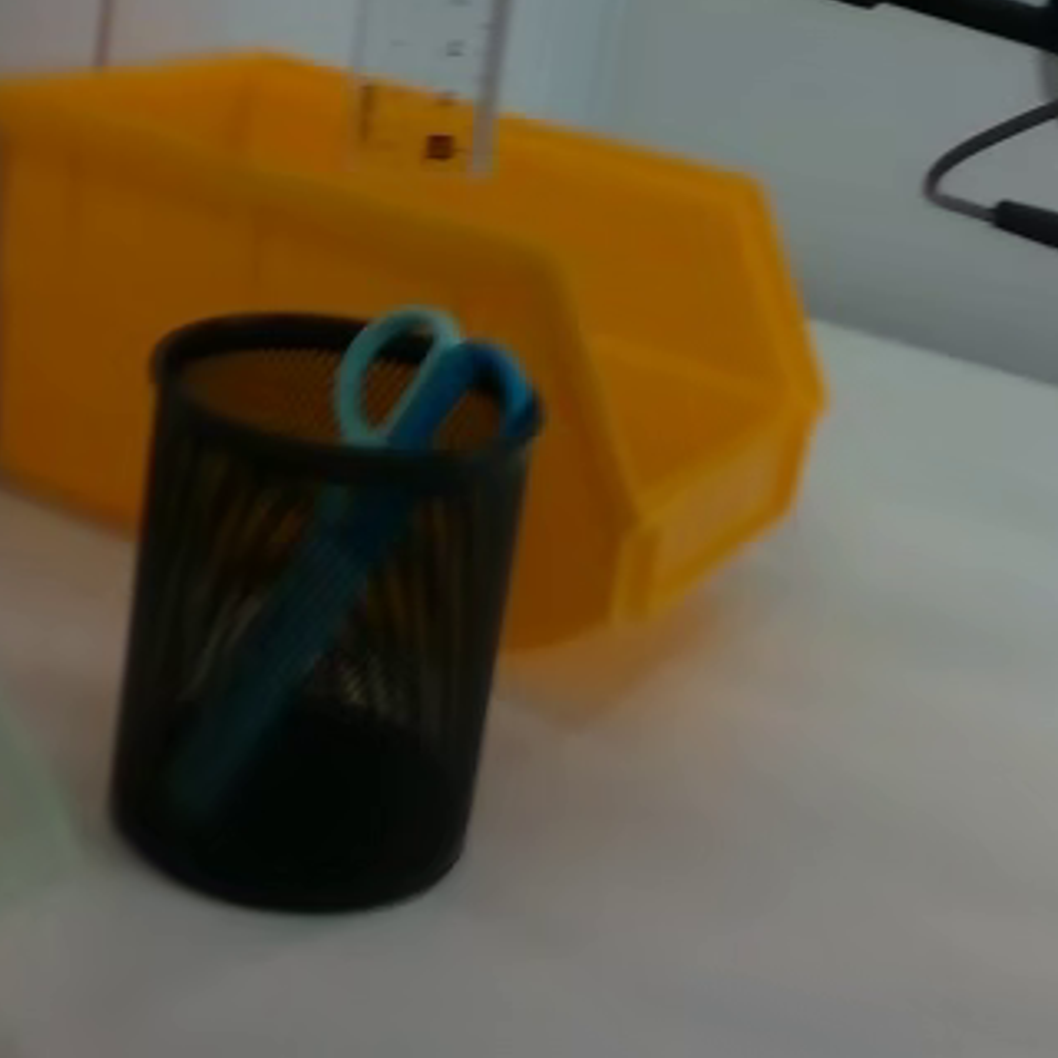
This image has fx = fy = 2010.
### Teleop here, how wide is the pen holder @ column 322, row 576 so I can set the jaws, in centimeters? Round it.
approx. 7cm

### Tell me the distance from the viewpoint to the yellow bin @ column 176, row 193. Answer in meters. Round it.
approx. 0.53m

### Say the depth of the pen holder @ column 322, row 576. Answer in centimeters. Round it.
approx. 39cm

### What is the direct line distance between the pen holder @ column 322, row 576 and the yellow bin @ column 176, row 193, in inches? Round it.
approx. 7in

